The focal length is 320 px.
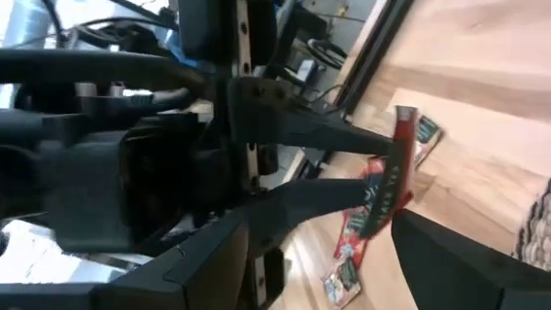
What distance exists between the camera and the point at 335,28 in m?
3.685

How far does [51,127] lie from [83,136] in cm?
1.1

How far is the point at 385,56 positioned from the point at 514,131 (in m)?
0.340

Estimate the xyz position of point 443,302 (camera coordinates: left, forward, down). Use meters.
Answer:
(-0.041, 0.073, 0.036)

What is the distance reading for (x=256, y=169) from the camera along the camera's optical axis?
0.561 feet

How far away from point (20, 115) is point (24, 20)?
4.129 metres

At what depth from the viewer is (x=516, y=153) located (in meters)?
0.283

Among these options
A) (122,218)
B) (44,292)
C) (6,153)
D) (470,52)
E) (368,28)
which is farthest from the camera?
(368,28)

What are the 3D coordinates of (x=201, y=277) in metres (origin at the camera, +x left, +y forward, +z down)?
(0.015, 0.066, 0.026)

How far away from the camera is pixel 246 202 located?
0.155 metres

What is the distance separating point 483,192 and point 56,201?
1.110 feet

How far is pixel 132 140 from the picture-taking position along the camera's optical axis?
0.409ft

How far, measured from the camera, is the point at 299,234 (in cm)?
62.3

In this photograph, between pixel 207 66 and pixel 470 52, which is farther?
pixel 470 52

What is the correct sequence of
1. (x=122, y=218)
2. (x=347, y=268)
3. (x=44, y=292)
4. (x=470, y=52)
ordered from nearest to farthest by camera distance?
(x=44, y=292) < (x=122, y=218) < (x=470, y=52) < (x=347, y=268)

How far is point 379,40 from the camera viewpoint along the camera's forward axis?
0.606m

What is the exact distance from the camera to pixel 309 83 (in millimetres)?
3392

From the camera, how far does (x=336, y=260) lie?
473 millimetres

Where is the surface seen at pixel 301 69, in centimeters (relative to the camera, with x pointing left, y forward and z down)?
(-28.4, 337.6, -90.7)

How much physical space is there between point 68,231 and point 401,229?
0.390 ft

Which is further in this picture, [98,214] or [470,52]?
[470,52]

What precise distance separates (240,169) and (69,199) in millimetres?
73

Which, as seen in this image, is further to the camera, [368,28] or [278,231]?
[368,28]
